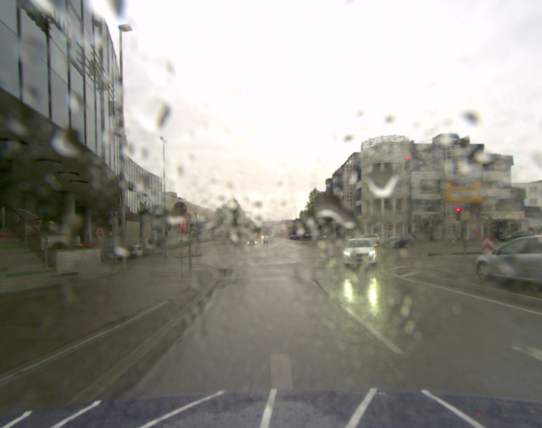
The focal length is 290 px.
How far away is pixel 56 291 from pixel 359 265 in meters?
12.7

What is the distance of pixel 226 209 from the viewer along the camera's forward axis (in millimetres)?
63950

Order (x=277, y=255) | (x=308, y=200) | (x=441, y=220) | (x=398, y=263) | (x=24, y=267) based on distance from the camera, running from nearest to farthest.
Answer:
(x=24, y=267) → (x=398, y=263) → (x=277, y=255) → (x=441, y=220) → (x=308, y=200)

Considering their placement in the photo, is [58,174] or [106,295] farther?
[58,174]

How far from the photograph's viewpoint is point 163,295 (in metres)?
8.66

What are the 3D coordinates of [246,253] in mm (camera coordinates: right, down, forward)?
(-2538, 4223, 30835)

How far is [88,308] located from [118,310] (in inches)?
36.7

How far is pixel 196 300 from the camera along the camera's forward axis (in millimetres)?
7706

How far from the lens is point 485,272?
30.2ft

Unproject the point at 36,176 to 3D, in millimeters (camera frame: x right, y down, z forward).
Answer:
(-12285, -1921, 15902)

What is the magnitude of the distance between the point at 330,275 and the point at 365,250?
4.38 metres

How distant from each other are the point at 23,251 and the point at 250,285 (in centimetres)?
796

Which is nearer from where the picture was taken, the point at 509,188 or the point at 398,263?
the point at 398,263

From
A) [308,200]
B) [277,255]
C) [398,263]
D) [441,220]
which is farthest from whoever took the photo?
[308,200]

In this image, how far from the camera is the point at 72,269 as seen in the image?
10647mm

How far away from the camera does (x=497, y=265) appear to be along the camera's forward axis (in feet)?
28.4

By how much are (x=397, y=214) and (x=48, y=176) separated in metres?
46.2

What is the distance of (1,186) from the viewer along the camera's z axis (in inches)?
448

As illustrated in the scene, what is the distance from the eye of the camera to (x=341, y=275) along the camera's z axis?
11.7 m

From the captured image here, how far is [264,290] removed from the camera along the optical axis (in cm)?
984

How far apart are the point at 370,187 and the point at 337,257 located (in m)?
34.3

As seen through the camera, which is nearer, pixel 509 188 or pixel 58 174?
pixel 58 174

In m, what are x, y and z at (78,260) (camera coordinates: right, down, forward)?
(-7.15, 1.75, 10.95)
